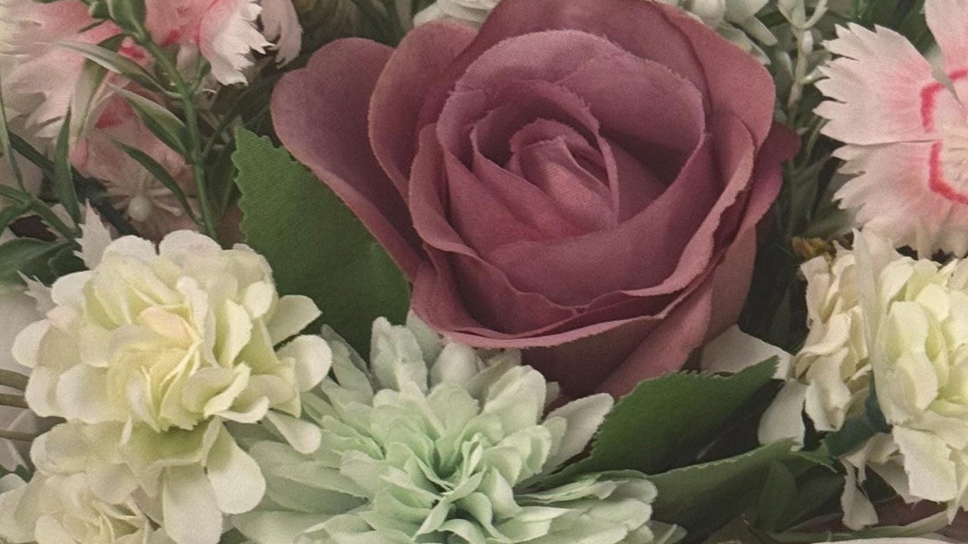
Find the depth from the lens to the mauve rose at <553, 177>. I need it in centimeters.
36.8 centimetres
